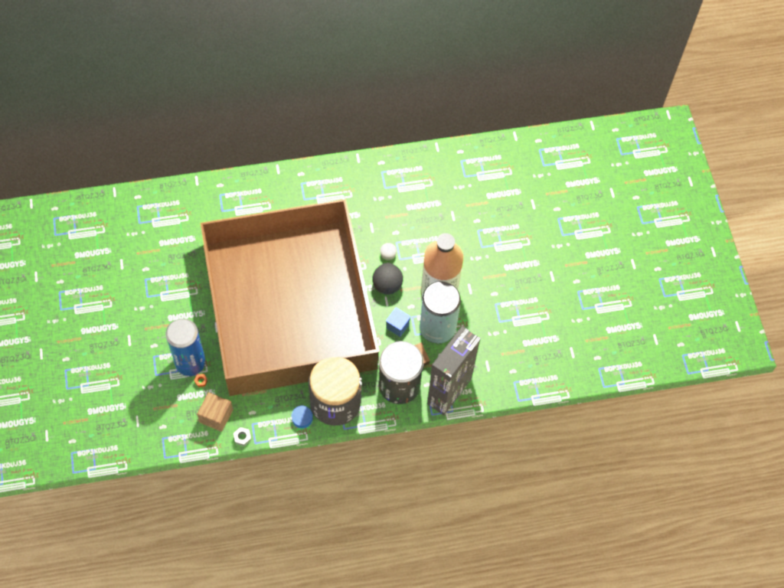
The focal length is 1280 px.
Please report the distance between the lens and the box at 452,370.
206 cm.

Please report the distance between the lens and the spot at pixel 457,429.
311 cm.

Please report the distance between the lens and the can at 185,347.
212 cm.

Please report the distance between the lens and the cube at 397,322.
226 cm.

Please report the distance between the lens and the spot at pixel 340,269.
233 cm.

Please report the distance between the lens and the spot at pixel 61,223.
236 cm.

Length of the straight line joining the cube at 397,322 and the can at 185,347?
38 cm.

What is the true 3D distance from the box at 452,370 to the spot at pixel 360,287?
29 cm.

